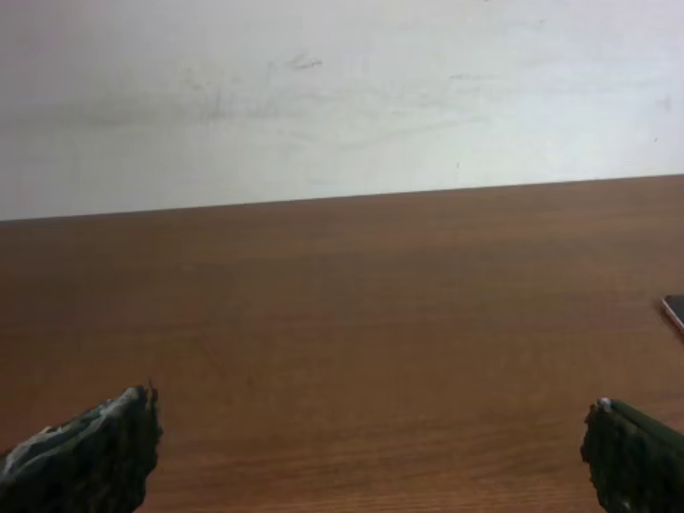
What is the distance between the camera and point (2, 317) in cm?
45.3

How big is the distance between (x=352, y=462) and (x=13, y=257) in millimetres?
492

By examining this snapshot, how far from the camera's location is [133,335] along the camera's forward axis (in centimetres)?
40.9

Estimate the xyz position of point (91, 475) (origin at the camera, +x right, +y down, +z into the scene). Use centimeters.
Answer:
(-4.1, 3.6, 7.9)

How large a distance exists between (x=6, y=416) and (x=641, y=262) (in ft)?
1.78

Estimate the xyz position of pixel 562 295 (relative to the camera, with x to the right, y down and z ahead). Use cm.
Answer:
(19.6, 3.5, 39.6)

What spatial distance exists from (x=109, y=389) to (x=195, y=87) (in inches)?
14.20

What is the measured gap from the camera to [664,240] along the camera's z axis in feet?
1.50

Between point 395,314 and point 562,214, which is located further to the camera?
point 562,214

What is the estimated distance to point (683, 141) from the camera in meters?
0.57

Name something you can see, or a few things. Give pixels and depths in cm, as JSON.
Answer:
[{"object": "pale wall", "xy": [354, 86], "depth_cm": 55.3}]

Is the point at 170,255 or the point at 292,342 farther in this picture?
the point at 170,255

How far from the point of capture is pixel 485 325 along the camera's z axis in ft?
1.22

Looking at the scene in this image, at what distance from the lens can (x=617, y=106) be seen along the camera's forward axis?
554 mm

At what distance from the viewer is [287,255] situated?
19.82 inches

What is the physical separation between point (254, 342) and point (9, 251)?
37.8cm

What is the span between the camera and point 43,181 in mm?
624

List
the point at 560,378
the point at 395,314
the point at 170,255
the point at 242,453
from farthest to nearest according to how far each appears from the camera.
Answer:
the point at 170,255 > the point at 395,314 > the point at 560,378 > the point at 242,453
